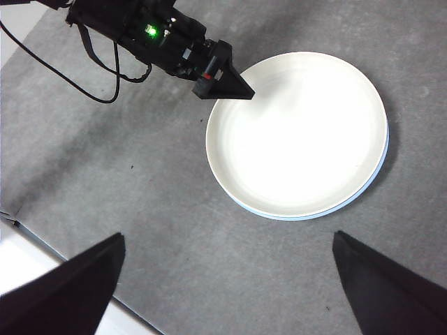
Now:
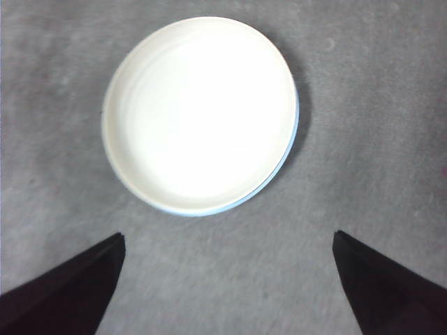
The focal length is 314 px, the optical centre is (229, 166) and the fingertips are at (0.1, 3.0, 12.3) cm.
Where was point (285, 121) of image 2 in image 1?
[372, 152]
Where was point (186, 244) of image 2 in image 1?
[258, 245]
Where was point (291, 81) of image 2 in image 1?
[384, 117]
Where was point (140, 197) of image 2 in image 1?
[225, 194]
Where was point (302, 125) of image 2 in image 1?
[387, 159]
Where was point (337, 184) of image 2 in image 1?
[416, 220]
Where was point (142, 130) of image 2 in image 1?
[235, 140]
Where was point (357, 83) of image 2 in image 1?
out of view
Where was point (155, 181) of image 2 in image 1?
[239, 183]
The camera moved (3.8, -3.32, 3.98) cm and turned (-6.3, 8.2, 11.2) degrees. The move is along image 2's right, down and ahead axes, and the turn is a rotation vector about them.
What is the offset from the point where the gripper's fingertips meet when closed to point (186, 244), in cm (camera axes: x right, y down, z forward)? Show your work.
Match in image 1: (258, 245)
Lens distortion: small
With the camera's turn undone = (258, 245) rotated by (6.3, -8.2, -11.2) degrees = (224, 206)
Parallax in x = 224 − 186 = 38 px
Pixels from centre = 224 − 229 = -5 px
Depth = (focal length × move right − pixels from centre × move ahead) / parallax = (314 × 3.8 − (-5) × 3.98) / 38 = (1193.2 − (-19.9)) / 38 = 1213.1 / 38 = 31.9 cm
Right of the camera = (x − centre x) × depth / focal length = (186 − 229) × 31.9 / 314 = -4.4 cm
Down from the camera = (y − centre y) × depth / focal length = (244 − 166) × 31.9 / 314 = 7.9 cm
Offset = (right, down, depth) − fingertips = (-4.4, 7.9, 31.9) − (0.1, 3.0, 12.3) = (-4.5, 4.9, 19.6) cm
Is that point where the fingertips would close? no
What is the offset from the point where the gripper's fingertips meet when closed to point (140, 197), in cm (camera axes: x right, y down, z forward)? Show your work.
Match in image 1: (225, 194)
Lens distortion: small
With the camera's turn undone = (225, 194) rotated by (6.3, -8.2, -11.2) degrees = (182, 164)
Parallax in x = 182 − 140 = 42 px
Pixels from centre = 182 − 229 = -47 px
Depth = (focal length × move right − pixels from centre × move ahead) / parallax = (314 × 3.8 − (-47) × 3.98) / 42 = (1193.2 − (-187.06)) / 42 = 1380.26 / 42 = 32.9 cm
Right of the camera = (x − centre x) × depth / focal length = (140 − 229) × 32.9 / 314 = -9.3 cm
Down from the camera = (y − centre y) × depth / focal length = (197 − 166) × 32.9 / 314 = 3.2 cm
Offset = (right, down, depth) − fingertips = (-9.3, 3.2, 32.9) − (0.1, 3.0, 12.3) = (-9.4, 0.2, 20.6) cm
Is that point where the fingertips would close? no
